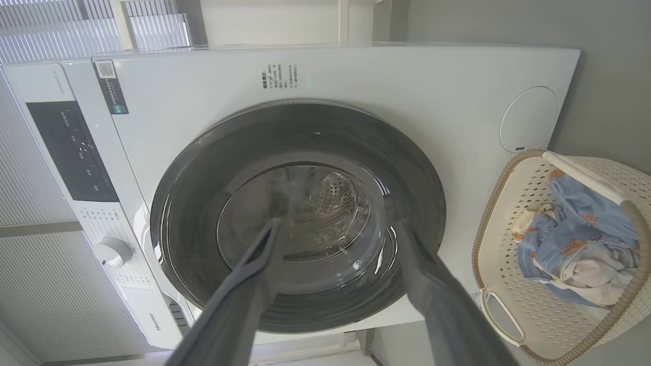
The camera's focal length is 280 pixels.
> How much depth separates point (558, 230) from point (474, 254) (cm)? A rough figure will do.
12 cm
> From this vantage point, how far off is point (535, 61) (cm)? A rough figure will do.
40 cm
> For this photo, is point (276, 96) or point (485, 203) closer to the camera?
Point (276, 96)
